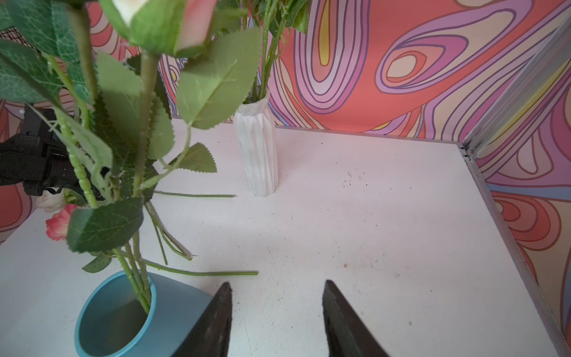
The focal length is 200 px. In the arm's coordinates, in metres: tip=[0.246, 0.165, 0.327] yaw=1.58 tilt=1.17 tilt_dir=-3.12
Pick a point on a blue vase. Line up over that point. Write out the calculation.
Blue vase: pixel (100, 340)
Spot straight below the gripper: (284, 342)
Offset right in the picture ≈ -0.177 m
Offset up in the picture ≈ -0.010 m
Picture right, in the arm's axes = (cos(yaw), sin(yaw)) = (cos(1.58), sin(1.58)) = (-0.009, 1.000)
Picture up, in the arm's axes = (-sin(yaw), cos(yaw)) = (-1.000, -0.009)
Move = offset right × picture right + offset up × picture up = -0.177 × (-0.009, 1.000) + (-0.010) × (-1.000, -0.009) = (0.012, -0.177) m
Goal = tip + move = (0.246, 0.165) + (0.012, -0.177) = (0.258, -0.012) m
Length of the move = √(0.012² + (-0.177)²) = 0.177 m
Lined up to begin with (within 0.02 m)? 0.177 ≥ 0.02, so no
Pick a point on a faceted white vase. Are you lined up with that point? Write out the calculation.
Faceted white vase: pixel (254, 125)
Spot straight below the gripper: (284, 342)
Offset right in the picture ≈ -0.046 m
Offset up in the picture ≈ 0.283 m
Picture right, in the arm's axes = (cos(yaw), sin(yaw)) = (cos(1.58), sin(1.58)) = (-0.009, 1.000)
Picture up, in the arm's axes = (-sin(yaw), cos(yaw)) = (-1.000, -0.009)
Move = offset right × picture right + offset up × picture up = -0.046 × (-0.009, 1.000) + 0.283 × (-1.000, -0.009) = (-0.283, -0.049) m
Goal = tip + move = (0.246, 0.165) + (-0.283, -0.049) = (-0.037, 0.116) m
Length of the move = √((-0.283)² + (-0.049)²) = 0.287 m
Lined up (within 0.02 m)? 0.287 ≥ 0.02, so no
